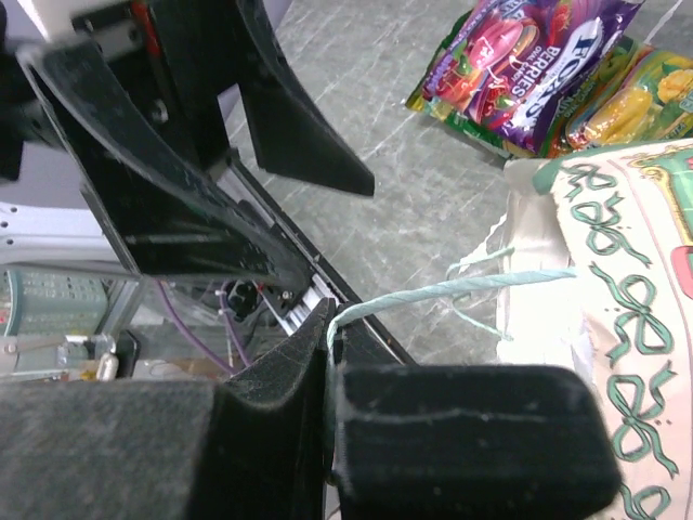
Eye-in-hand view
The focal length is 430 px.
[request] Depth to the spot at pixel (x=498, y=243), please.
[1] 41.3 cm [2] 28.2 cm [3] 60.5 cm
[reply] 1
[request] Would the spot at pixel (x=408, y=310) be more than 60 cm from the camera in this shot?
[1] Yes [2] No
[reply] 2
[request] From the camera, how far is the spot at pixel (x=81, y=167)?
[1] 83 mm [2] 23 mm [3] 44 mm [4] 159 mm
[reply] 4
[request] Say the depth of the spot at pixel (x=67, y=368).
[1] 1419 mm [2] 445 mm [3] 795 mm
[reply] 3
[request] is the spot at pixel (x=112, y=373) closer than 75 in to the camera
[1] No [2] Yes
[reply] 2
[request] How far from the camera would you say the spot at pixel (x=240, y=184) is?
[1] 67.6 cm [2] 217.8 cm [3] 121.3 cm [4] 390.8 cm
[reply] 1
